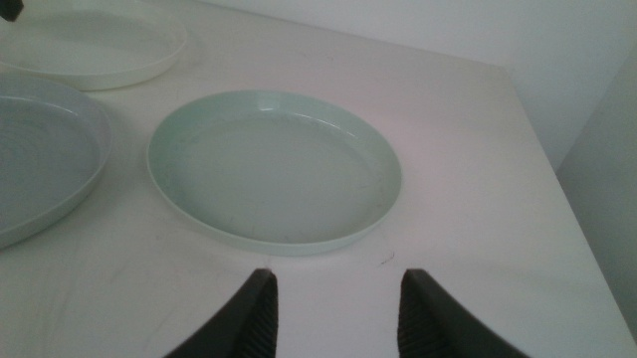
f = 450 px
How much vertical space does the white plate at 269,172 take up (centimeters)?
approx. 1.7 cm
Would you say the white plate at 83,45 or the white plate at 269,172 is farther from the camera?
the white plate at 83,45
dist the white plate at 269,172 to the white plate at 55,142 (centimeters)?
approx. 15.5 cm
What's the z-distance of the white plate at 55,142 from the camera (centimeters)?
approx. 32.8 cm
